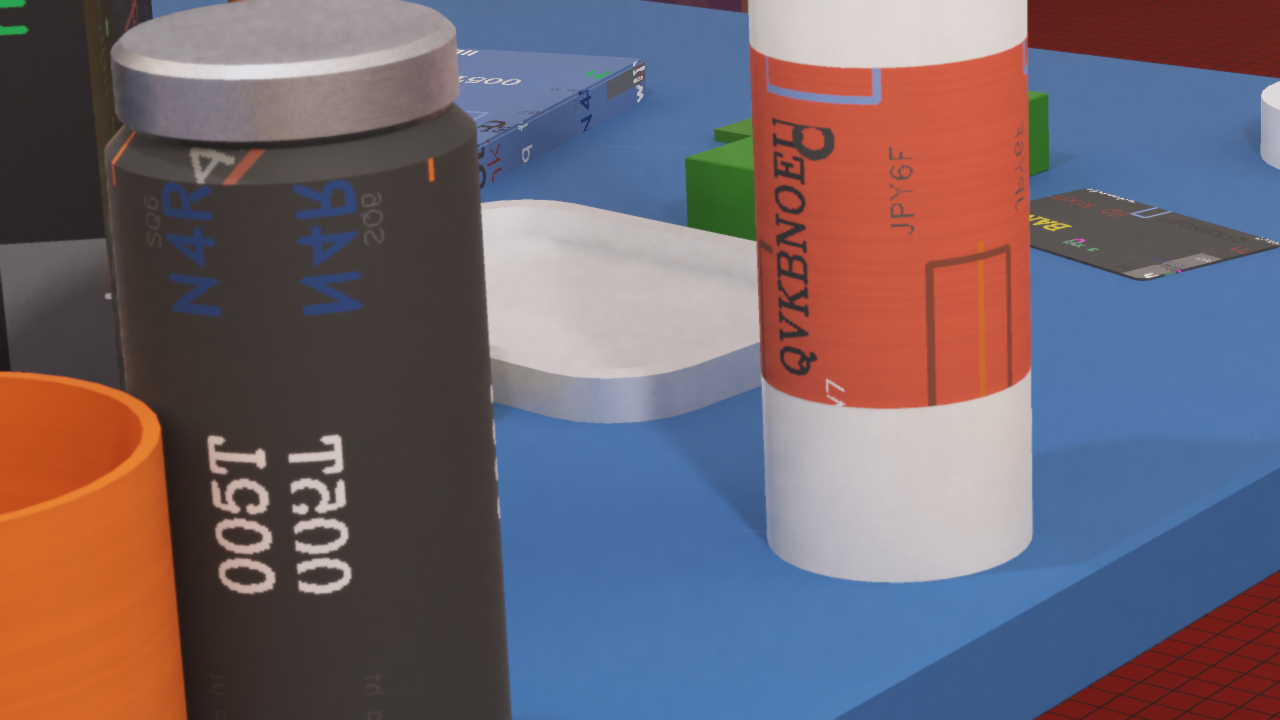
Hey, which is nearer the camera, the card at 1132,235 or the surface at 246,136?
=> The surface at 246,136
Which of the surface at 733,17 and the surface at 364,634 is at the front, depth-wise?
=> The surface at 364,634
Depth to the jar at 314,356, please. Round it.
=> Roughly 61 centimeters
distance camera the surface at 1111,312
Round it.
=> Roughly 95 centimeters
